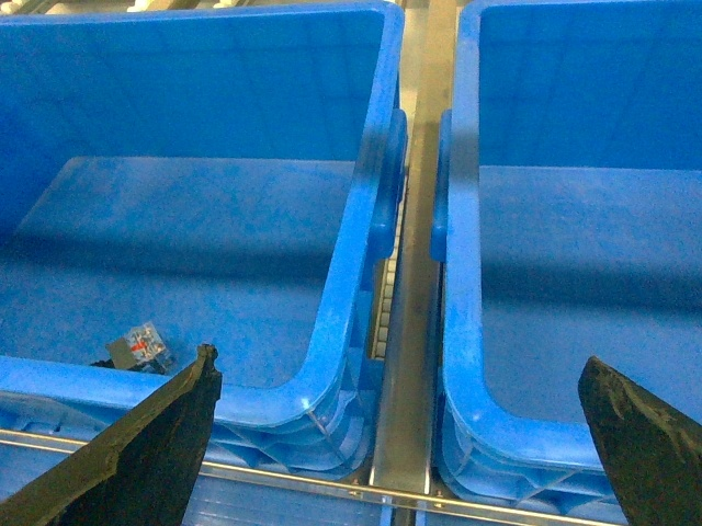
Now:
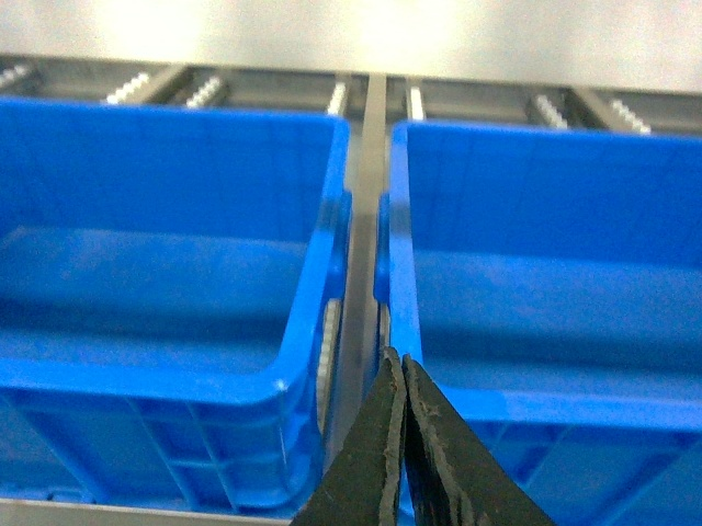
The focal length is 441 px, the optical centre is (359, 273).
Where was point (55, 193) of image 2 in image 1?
[94, 120]
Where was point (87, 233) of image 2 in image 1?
[134, 161]
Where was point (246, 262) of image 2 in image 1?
[295, 188]
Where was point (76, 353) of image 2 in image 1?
[134, 294]
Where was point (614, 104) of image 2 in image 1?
out of view
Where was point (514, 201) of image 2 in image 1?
[624, 98]
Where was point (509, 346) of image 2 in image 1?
[600, 286]
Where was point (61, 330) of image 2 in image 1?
[120, 269]
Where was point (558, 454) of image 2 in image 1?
hidden
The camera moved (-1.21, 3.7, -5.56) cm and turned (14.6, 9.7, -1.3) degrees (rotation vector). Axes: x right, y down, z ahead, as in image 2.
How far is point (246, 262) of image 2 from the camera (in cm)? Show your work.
Same point in image 1: (295, 188)
Lens distortion: small
Corrected for the turn = (295, 188) rotated by (-14.6, -9.7, 1.3) degrees = (218, 298)
Disparity in y = 298 - 262 = 36 px
Pixels from centre = 298 - 273 = 25 px
Depth = (focal length · move down - pixels from centre · move ahead) / disparity = (441 · 3.7 - 25 · (-5.56)) / 36 = (1631.7 - (-139)) / 36 = 1770.7 / 36 = 49.2 cm
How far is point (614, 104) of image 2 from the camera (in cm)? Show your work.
Same point in image 1: out of view, so can't triangulate
Depth ≈ 91.9 cm
